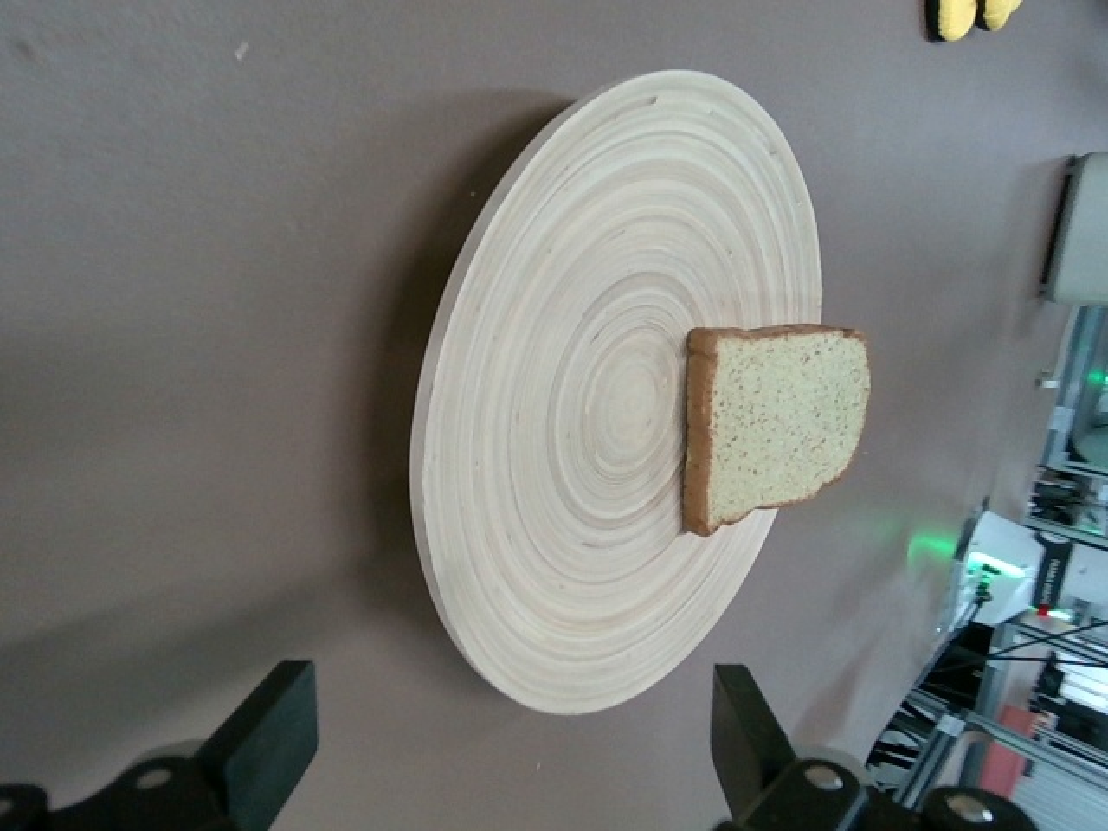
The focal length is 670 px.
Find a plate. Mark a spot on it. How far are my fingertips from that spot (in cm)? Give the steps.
Where the fingertips would meet: pixel (517, 676), depth ≈ 16.4 cm
Plate: pixel (572, 347), depth ≈ 29.7 cm
Ahead = object depth - fingertip depth = 29.7 - 16.4 = 13.3 cm
Right of the fingertips ≈ 1.6 cm
Down from the fingertips ≈ -9.6 cm
Straight-line distance = √(ahead² + right² + down²) = √(13.3² + 1.6² + (-9.6)²) = 16.5 cm
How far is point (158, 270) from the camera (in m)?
0.185
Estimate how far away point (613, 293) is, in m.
0.309
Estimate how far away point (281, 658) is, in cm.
24.0
